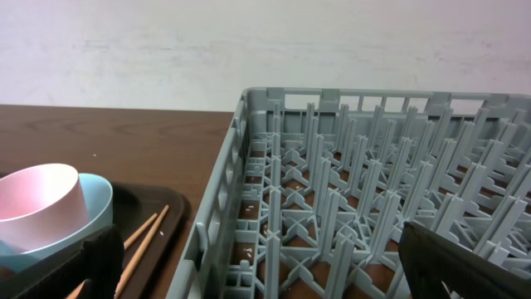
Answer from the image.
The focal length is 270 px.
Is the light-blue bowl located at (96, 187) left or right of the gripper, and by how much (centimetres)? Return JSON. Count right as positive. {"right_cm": -19.9}
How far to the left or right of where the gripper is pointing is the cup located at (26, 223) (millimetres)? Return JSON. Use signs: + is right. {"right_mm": -194}
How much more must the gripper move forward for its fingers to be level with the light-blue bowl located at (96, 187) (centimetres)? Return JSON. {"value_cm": 19.7}
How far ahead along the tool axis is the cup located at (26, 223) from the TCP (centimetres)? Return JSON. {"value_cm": 10.0}
